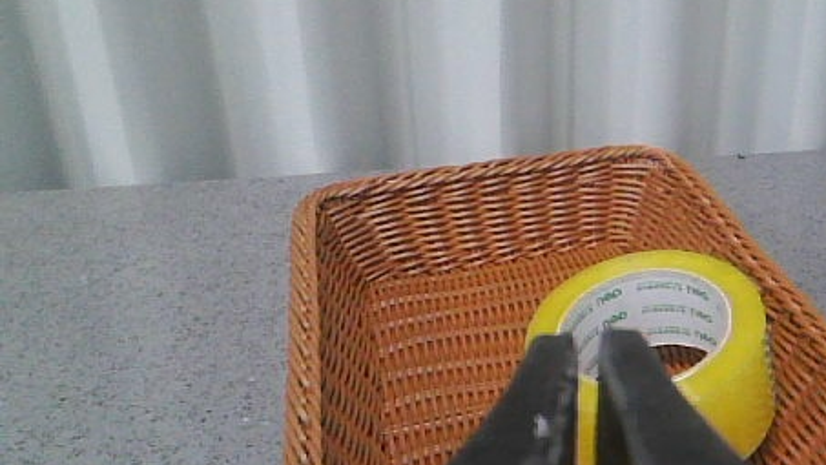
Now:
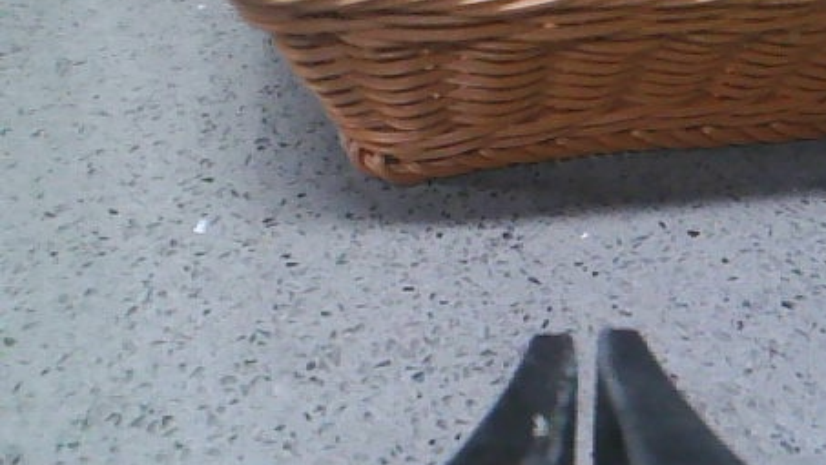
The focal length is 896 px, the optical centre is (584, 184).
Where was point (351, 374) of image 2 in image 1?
out of view
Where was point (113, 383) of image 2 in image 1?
out of view
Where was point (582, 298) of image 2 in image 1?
out of view
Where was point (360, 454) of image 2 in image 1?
out of view
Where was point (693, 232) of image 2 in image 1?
out of view
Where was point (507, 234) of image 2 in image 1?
out of view
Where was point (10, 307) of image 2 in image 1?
out of view
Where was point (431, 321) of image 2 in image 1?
out of view
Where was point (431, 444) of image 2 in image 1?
out of view
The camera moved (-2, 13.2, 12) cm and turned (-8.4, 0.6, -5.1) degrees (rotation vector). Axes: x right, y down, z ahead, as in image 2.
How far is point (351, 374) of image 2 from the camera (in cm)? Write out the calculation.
Same point in image 1: out of view, so can't triangulate
Depth by eye ≈ 17.1 cm
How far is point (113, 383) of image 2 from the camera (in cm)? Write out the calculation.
Same point in image 1: out of view, so can't triangulate
Depth by eye ≈ 16.5 cm
